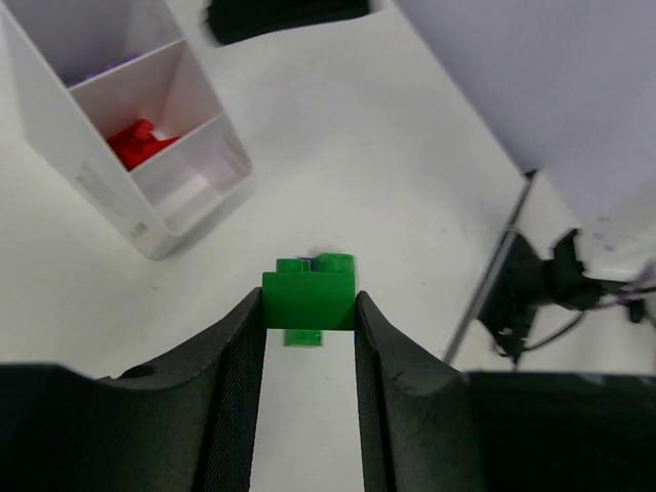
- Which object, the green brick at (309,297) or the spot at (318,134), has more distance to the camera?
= spot at (318,134)
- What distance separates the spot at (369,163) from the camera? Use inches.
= 20.1
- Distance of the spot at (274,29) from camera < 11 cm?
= No.
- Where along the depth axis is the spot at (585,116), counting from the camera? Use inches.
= 25.7
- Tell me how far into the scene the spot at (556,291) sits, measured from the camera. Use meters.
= 0.502
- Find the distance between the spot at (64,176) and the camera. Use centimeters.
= 31.0
